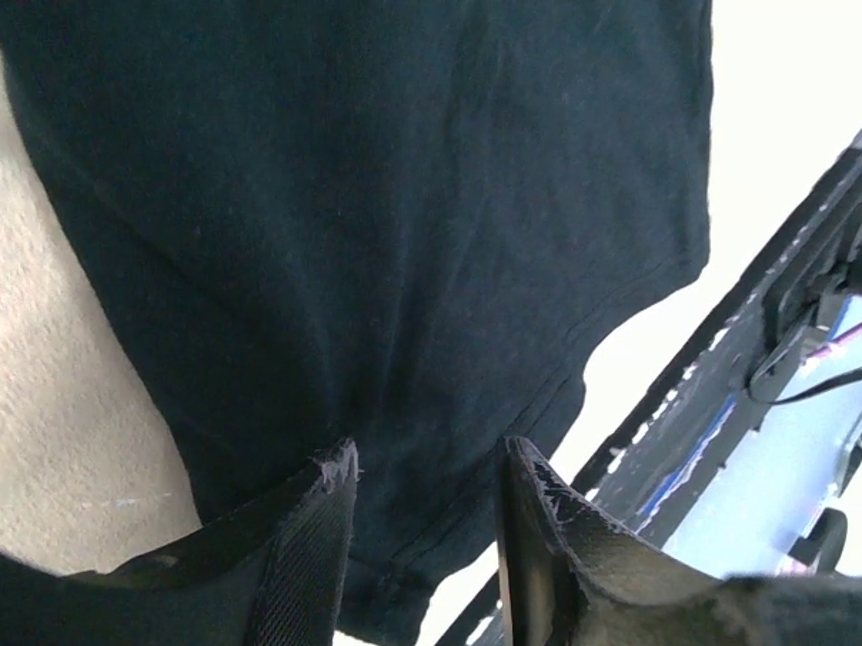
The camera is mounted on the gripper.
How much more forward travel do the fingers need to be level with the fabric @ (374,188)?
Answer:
The fabric @ (374,188) is 3.0cm ahead.
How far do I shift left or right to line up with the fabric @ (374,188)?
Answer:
Estimate: 1.2cm to the left.
